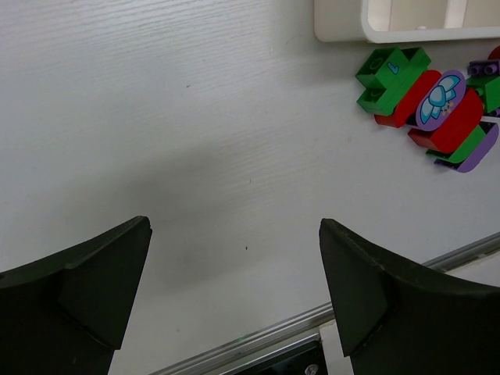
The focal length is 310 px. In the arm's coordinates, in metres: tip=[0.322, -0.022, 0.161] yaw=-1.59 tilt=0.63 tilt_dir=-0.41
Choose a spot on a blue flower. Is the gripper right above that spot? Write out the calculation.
Blue flower: at (443, 93)
Spot straight below the gripper: (196, 161)
Gap right in the image: about 0.236 m
Gap up in the image: about 0.063 m
Image right, in the arm's axes = (cos(yaw), sin(yaw)) = (cos(-1.59), sin(-1.59)) = (-0.019, -1.000)
Image up, in the arm's axes = (-sin(yaw), cos(yaw)) = (1.000, -0.019)
Move = gap right * image right + gap up * image up = 0.236 * (-0.019, -1.000) + 0.063 * (1.000, -0.019) = (0.059, -0.237) m
New position = tip + move = (0.322, -0.022) + (0.059, -0.237) = (0.381, -0.259) m
Distance to move = sqrt(0.059^2 + (-0.237)^2) = 0.244 m
Lined up (within 0.02 m)? 0.244 >= 0.02, so no
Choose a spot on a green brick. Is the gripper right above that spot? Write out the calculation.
Green brick: at (376, 74)
Spot straight below the gripper: (196, 161)
Gap right in the image: about 0.159 m
Gap up in the image: about 0.078 m
Image right, in the arm's axes = (cos(yaw), sin(yaw)) = (cos(-1.59), sin(-1.59)) = (-0.019, -1.000)
Image up, in the arm's axes = (-sin(yaw), cos(yaw)) = (1.000, -0.019)
Move = gap right * image right + gap up * image up = 0.159 * (-0.019, -1.000) + 0.078 * (1.000, -0.019) = (0.075, -0.160) m
New position = tip + move = (0.322, -0.022) + (0.075, -0.160) = (0.397, -0.182) m
Distance to move = sqrt(0.075^2 + (-0.160)^2) = 0.177 m
Lined up (within 0.02 m)? 0.177 >= 0.02, so no
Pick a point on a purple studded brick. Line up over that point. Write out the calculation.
Purple studded brick: at (480, 68)
Spot straight below the gripper: (196, 161)
Gap right in the image: about 0.300 m
Gap up in the image: about 0.088 m
Image right, in the arm's axes = (cos(yaw), sin(yaw)) = (cos(-1.59), sin(-1.59)) = (-0.019, -1.000)
Image up, in the arm's axes = (-sin(yaw), cos(yaw)) = (1.000, -0.019)
Move = gap right * image right + gap up * image up = 0.300 * (-0.019, -1.000) + 0.088 * (1.000, -0.019) = (0.082, -0.302) m
New position = tip + move = (0.322, -0.022) + (0.082, -0.302) = (0.404, -0.324) m
Distance to move = sqrt(0.082^2 + (-0.302)^2) = 0.313 m
Lined up before the move (within 0.02 m)? 0.313 >= 0.02, so no
